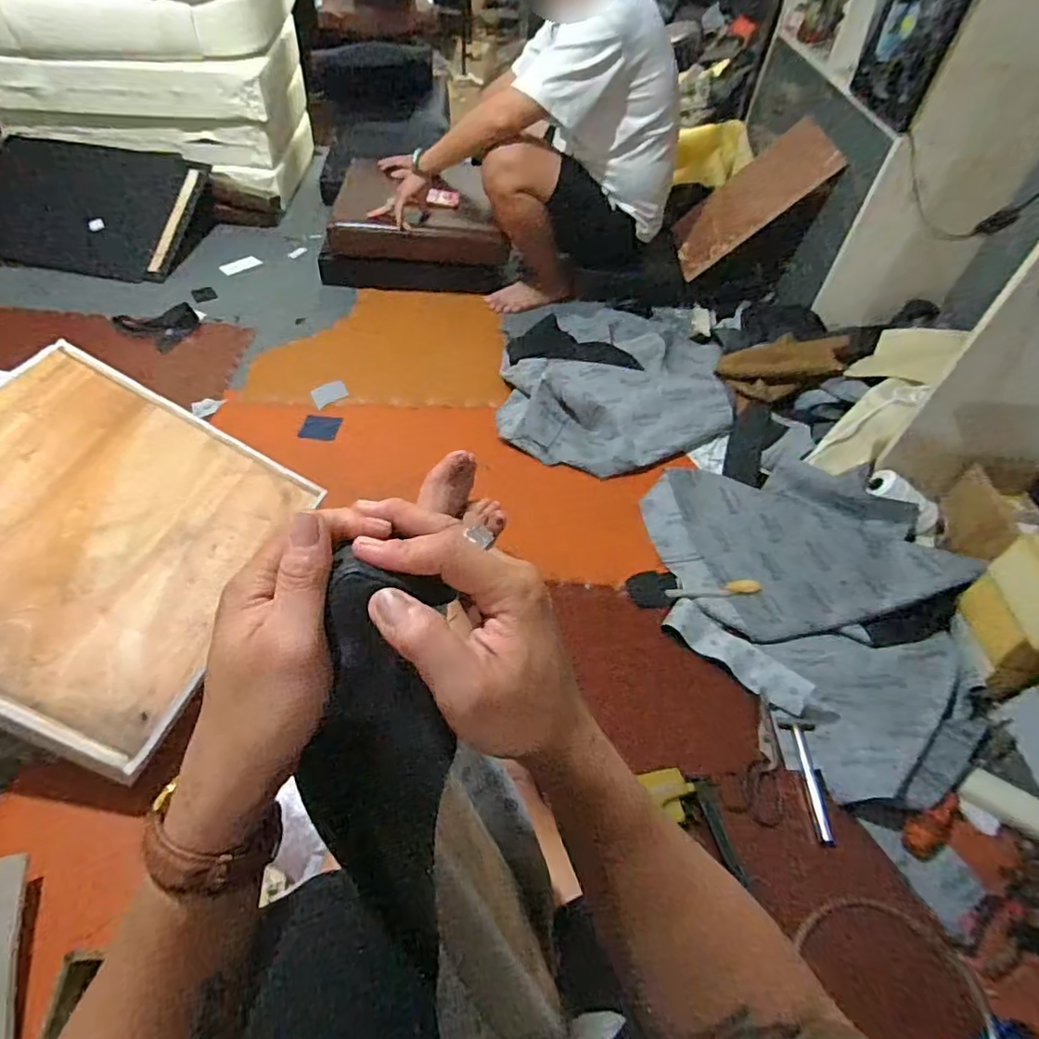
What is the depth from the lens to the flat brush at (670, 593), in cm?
108.3
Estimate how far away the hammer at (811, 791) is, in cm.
88.0
